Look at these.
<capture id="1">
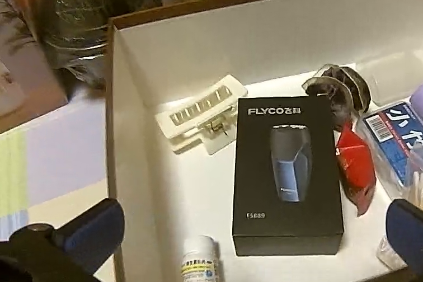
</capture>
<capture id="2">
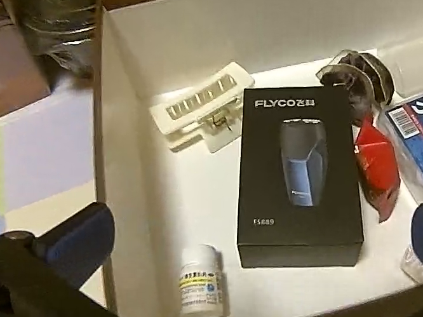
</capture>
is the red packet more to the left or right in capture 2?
right
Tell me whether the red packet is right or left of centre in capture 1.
right
